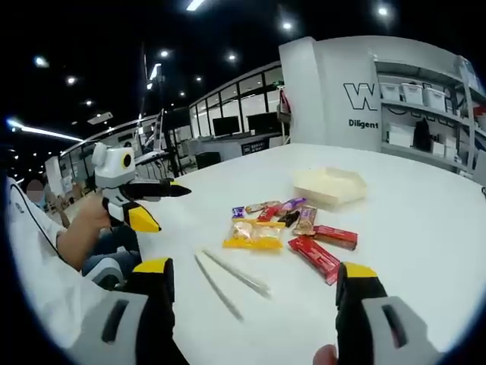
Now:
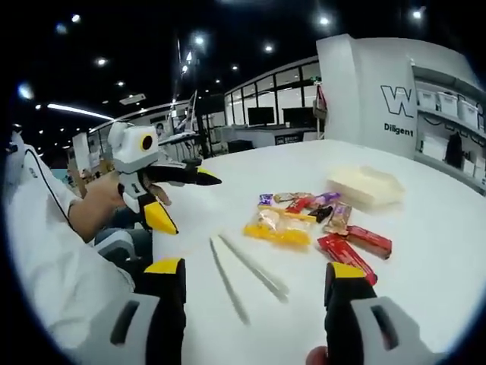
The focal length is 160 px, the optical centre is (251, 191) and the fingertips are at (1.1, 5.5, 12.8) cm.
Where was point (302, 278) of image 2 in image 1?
[280, 277]
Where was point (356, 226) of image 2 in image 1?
[322, 225]
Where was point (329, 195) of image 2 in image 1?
[295, 201]
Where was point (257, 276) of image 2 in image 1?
[240, 279]
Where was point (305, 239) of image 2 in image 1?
[277, 243]
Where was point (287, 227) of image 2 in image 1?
[260, 235]
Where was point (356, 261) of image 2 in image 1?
[324, 256]
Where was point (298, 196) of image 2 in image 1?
[267, 205]
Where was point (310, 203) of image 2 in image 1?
[279, 210]
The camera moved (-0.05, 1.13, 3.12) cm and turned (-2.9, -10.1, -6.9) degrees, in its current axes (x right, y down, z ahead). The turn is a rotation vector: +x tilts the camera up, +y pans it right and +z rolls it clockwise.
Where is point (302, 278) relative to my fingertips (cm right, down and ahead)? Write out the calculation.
In image 1: (280, 277)
Lens distortion: too large to triangulate
Depth ≈ 15.1 cm
Right of the camera ≈ 5.6 cm
Down from the camera ≈ 9.6 cm
From the fingertips = (right, down, depth) - fingertips = (5.6, 9.6, 15.1) - (1.1, 5.5, 12.8) = (4.5, 4.1, 2.3) cm
Would closing now pinch that exact spot? no
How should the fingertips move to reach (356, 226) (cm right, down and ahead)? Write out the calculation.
In image 1: (322, 225)
Lens distortion: too large to triangulate
Depth ≈ 19.5 cm
Right of the camera ≈ 15.3 cm
Down from the camera ≈ 5.2 cm
From the fingertips = (right, down, depth) - fingertips = (15.3, 5.2, 19.5) - (1.1, 5.5, 12.8) = (14.2, -0.3, 6.7) cm
Would closing now pinch that exact spot? no
